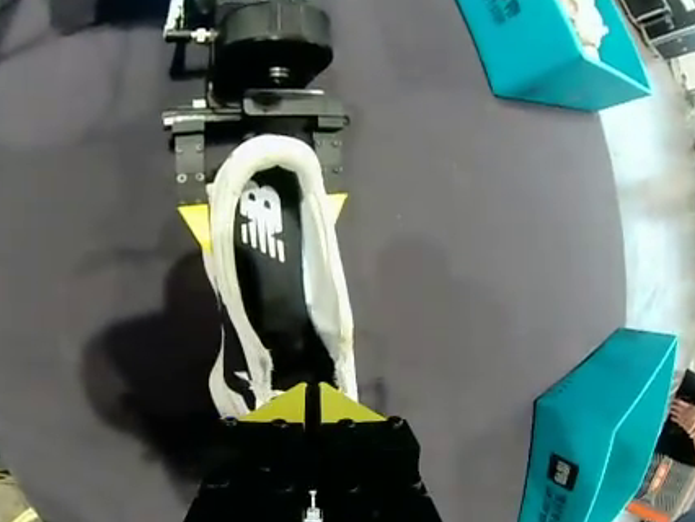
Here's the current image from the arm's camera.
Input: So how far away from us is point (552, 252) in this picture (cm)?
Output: 40.7
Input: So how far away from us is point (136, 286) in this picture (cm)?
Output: 23.4
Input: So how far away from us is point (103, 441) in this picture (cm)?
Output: 21.7
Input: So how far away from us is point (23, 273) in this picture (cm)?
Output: 19.3
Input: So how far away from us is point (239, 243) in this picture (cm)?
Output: 23.0
